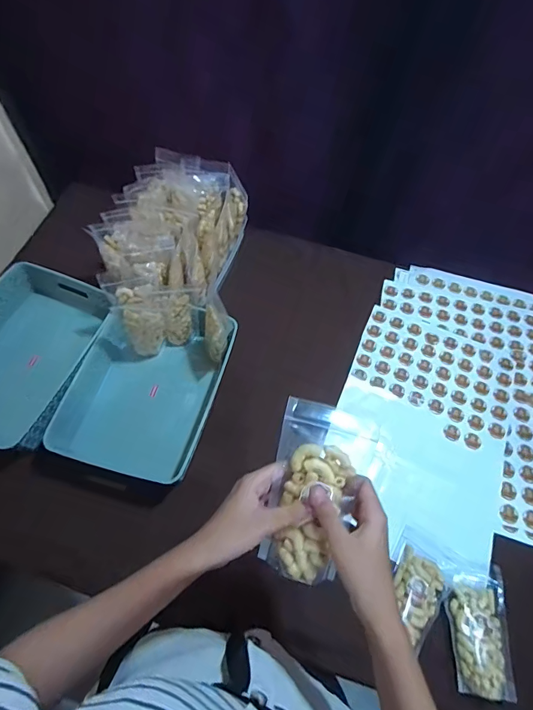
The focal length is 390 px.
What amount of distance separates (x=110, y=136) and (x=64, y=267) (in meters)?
0.374

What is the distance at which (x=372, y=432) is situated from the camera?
734 millimetres

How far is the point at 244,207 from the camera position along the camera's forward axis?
0.816 meters

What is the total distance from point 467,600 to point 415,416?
299 mm

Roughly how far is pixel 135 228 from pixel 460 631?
34.01 inches

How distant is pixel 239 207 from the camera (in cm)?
82.8

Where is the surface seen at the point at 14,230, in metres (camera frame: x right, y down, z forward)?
(-0.626, -0.310, 0.978)

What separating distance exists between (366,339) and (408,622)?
491 mm

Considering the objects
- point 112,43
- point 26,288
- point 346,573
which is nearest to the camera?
point 346,573

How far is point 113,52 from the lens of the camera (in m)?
0.947

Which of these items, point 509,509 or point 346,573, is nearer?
point 346,573

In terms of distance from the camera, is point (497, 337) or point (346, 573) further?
point (497, 337)

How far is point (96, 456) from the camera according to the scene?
652 mm

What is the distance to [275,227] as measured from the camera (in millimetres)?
909

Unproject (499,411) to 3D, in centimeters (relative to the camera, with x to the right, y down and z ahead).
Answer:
(45.0, 10.9, 76.0)

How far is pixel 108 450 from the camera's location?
663 mm

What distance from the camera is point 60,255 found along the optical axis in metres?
0.991

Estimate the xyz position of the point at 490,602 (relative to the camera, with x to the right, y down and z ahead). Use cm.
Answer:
(33.7, 37.4, 59.4)

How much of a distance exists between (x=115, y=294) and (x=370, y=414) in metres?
0.513

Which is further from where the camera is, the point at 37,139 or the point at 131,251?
the point at 37,139

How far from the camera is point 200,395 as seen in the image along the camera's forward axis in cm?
74.0

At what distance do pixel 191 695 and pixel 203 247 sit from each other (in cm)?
68.2

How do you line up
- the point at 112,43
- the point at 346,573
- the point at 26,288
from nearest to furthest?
the point at 346,573, the point at 26,288, the point at 112,43
